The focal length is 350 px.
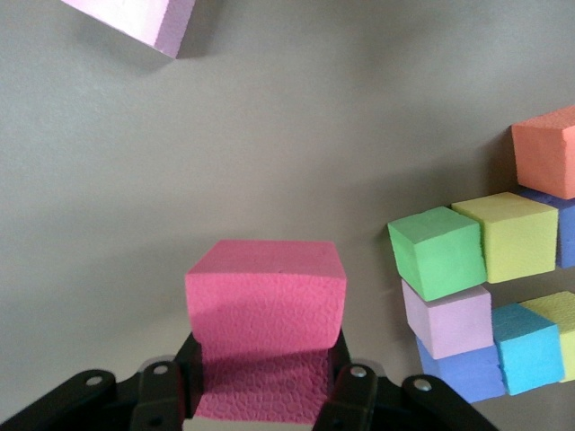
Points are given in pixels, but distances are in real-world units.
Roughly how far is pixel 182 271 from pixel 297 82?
8.38 inches

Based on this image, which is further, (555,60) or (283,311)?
(555,60)

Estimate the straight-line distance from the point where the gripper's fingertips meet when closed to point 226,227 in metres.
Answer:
0.191

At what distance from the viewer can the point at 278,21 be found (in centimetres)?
29.0

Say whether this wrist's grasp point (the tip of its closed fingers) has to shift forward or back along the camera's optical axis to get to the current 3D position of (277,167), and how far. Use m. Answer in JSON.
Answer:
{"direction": "forward", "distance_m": 0.162}

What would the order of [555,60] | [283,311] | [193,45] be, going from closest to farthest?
[283,311]
[193,45]
[555,60]

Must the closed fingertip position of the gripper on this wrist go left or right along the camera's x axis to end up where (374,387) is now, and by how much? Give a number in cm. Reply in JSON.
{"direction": "right", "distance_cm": 3.6}

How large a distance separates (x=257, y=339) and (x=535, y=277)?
0.382 meters

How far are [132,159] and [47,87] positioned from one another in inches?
3.44

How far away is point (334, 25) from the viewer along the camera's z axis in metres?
0.294

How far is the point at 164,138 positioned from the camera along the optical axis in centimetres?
31.1

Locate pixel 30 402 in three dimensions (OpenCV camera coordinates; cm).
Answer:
(-28.8, 20.3, 38.3)

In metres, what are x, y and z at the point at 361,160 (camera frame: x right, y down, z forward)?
(0.068, -0.056, 0.330)

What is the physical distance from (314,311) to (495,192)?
0.998ft

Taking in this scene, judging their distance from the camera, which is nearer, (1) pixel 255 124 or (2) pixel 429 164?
(1) pixel 255 124

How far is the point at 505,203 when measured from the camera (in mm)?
324

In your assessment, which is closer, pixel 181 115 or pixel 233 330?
pixel 233 330

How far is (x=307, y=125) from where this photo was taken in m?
0.317

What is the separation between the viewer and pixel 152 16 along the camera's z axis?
229mm

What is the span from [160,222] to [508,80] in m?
0.351

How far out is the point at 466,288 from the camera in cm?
31.3

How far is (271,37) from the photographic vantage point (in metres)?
0.293

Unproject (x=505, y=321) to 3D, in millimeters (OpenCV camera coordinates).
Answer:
(228, 109, 365)

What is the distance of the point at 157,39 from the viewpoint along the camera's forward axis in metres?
0.238

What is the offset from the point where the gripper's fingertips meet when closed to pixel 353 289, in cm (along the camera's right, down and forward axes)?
(7.8, 1.3, 20.7)

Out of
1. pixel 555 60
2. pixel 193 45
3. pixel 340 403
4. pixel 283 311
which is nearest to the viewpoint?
pixel 340 403

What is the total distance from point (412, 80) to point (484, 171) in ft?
0.384
